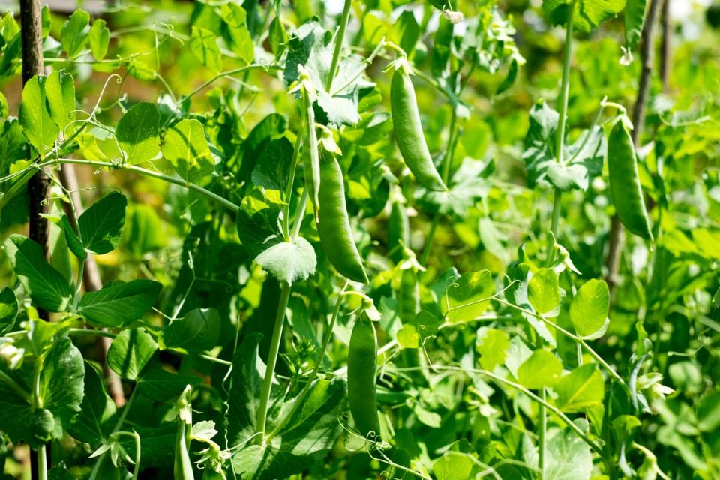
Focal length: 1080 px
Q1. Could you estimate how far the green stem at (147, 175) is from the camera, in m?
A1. 0.615 meters

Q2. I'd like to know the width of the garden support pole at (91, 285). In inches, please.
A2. 0.5 inches

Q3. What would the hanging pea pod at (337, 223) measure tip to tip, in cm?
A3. 6.9 centimeters

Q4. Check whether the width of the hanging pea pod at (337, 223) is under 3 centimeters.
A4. yep

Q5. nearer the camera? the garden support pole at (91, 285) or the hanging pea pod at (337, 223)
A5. the hanging pea pod

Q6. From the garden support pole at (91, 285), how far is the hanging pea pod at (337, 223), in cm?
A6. 28.7 centimeters

